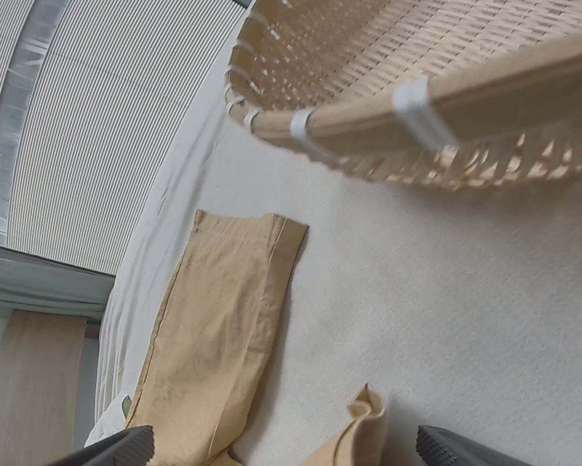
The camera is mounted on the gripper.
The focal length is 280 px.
pixel column 190, row 293 camera distance: 0.306 m.
far object pixel column 72, row 71 vs pixel column 244, row 465: Pixel column 72, row 71.
measured distance pixel column 302, row 400 to pixel column 246, row 202: 0.191 m.
depth reading for pixel column 55, row 355: 0.930 m.
Euclidean pixel column 55, row 355–pixel column 244, row 465: 1.324 m.
